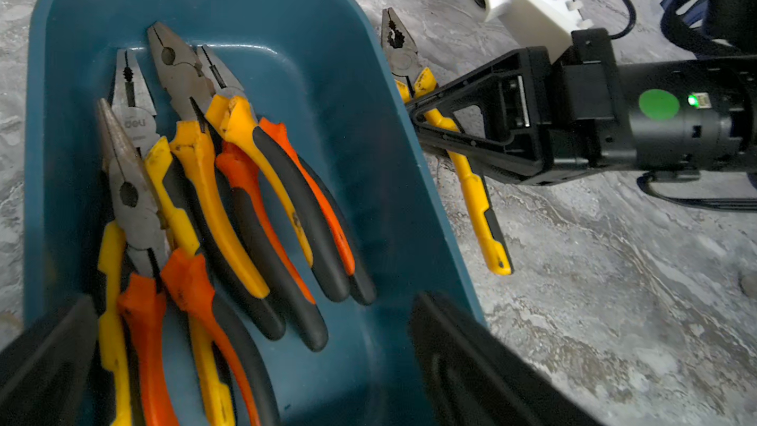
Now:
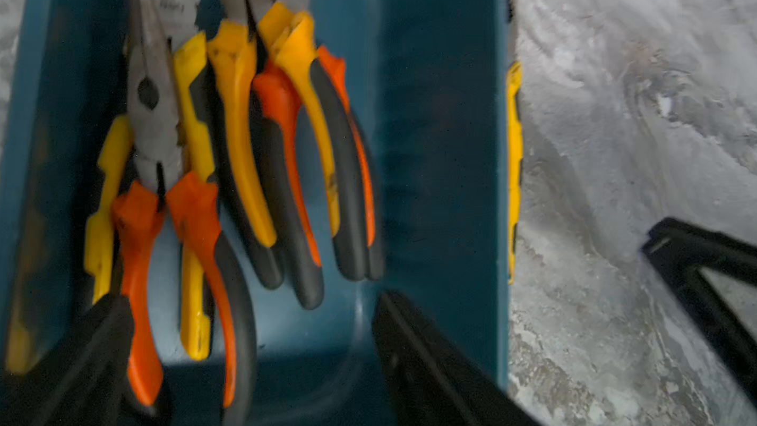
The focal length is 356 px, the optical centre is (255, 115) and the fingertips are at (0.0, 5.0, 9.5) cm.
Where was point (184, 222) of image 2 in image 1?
[181, 294]
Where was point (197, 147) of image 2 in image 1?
[180, 229]
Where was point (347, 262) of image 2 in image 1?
[330, 287]
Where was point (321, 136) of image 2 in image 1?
[276, 185]
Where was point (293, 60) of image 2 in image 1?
[239, 133]
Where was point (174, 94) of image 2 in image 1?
[150, 188]
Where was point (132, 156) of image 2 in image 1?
[126, 251]
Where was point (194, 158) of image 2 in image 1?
[178, 237]
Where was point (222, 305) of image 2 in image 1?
[232, 359]
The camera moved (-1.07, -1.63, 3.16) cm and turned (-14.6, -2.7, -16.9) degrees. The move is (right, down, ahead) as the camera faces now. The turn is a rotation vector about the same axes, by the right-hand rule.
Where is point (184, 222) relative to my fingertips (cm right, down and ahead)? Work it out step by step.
Same point in image 1: (181, 294)
Lens distortion: small, but non-square pixels can throw off triangulation
Depth ~ 12.2 cm
Right of the camera ~ -2.4 cm
Down from the camera ~ 3.5 cm
From the fingertips = (right, down, depth) - fingertips = (-2.4, 3.5, 12.2) - (0.0, 5.0, 9.5) = (-2.4, -1.5, 2.7) cm
Would closing now pinch that exact spot? no
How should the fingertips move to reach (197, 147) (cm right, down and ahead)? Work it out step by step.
Same point in image 1: (180, 229)
Lens distortion: small, but non-square pixels can throw off triangulation
Depth ~ 14.3 cm
Right of the camera = (x - centre x) * depth / focal length = (197 - 255) * 14.3 / 356 = -2.3 cm
Down from the camera = (y - centre y) * depth / focal length = (147 - 115) * 14.3 / 356 = 1.3 cm
From the fingertips = (right, down, depth) - fingertips = (-2.3, 1.3, 14.3) - (0.0, 5.0, 9.5) = (-2.3, -3.7, 4.8) cm
Would closing now pinch that exact spot? no
